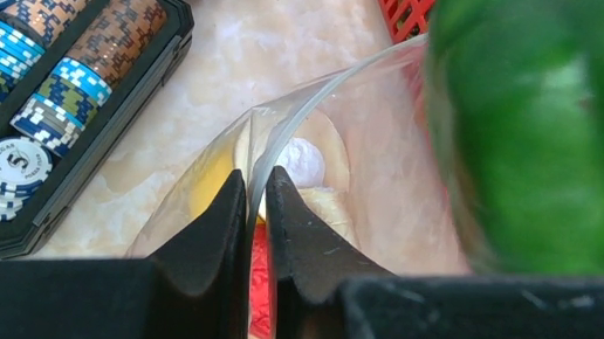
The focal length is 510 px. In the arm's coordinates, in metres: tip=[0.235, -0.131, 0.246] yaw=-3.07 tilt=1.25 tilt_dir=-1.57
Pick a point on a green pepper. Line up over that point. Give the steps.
Green pepper: pixel (587, 62)
Where the gripper would land: (200, 247)
Gap right in the image ≈ 0.037 m
Gap up in the image ≈ 0.001 m
Image right, in the arm's axes = (cos(yaw), sin(yaw)) = (cos(-3.07), sin(-3.07)) = (-0.997, -0.072)
Image up, in the arm's axes = (-sin(yaw), cos(yaw)) = (0.072, -0.997)
Move = gap right * image right + gap up * image up = 0.037 * (-0.997, -0.072) + 0.001 * (0.072, -0.997) = (-0.037, -0.004) m
Target = tip + move = (0.235, -0.131) + (-0.037, -0.004) = (0.198, -0.135) m
Length of the move = sqrt((-0.037)^2 + (-0.004)^2) = 0.037 m
Lined up before the move (within 0.02 m)? 0.037 >= 0.02, so no
